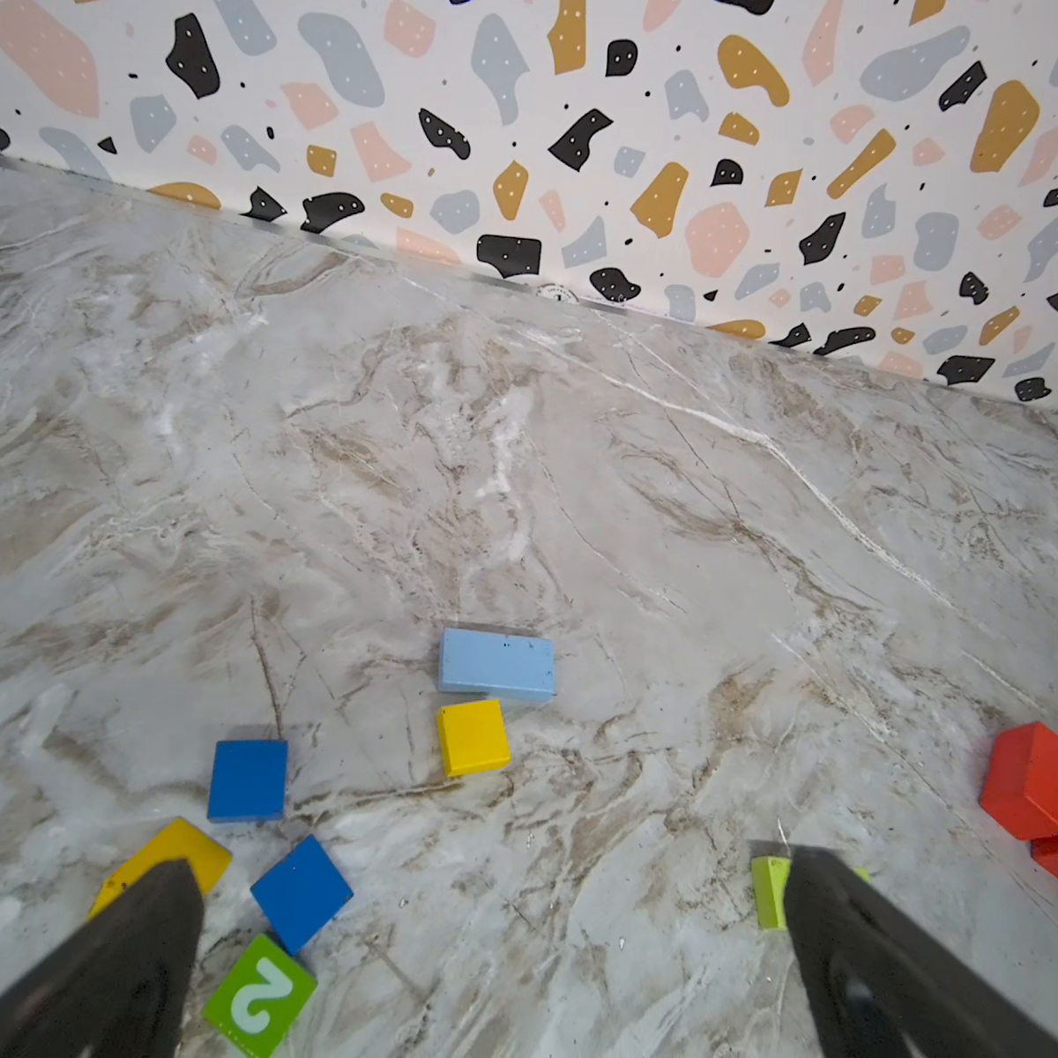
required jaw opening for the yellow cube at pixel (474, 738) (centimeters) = 3.3
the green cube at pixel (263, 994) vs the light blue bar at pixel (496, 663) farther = light blue bar
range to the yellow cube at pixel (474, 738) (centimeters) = 29.3
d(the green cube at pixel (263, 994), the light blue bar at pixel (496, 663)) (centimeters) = 16.2
